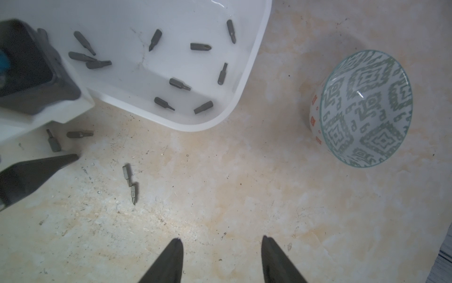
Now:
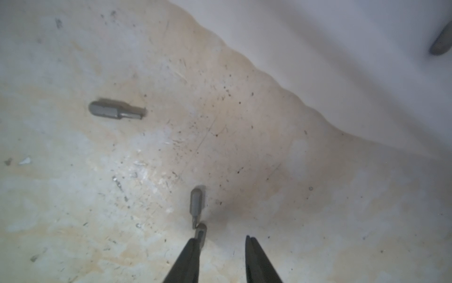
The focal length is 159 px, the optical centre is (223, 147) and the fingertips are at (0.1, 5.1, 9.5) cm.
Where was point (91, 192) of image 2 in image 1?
[71, 177]
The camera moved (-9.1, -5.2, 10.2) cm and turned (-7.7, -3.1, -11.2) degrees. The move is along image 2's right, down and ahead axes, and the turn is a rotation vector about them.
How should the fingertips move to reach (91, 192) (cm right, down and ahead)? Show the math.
Match in image 1: (71, 177)
Lens distortion: small
Without the rotation = (71, 177) rotated by (7.7, 3.1, 11.2) degrees = (86, 127)
Shift in y = 127 − 192 = -65 px
Pixels from centre = 127 − 147 = -20 px
Depth = (focal length × move down − pixels from centre × move ahead) / shift = (159 × (-5.2) − (-20) × 10.2) / (-65) = (-826.8 − (-204)) / (-65) = -622.8 / (-65) = 9.6 cm
Right of the camera ≈ -8.0 cm
Down from the camera ≈ 2.5 cm
From the fingertips = (right, down, depth) − fingertips = (-8.0, 2.5, 9.6) − (0.1, 5.1, 9.5) = (-8.1, -2.6, 0.1) cm
If I closed now, would that point be between the fingertips? no
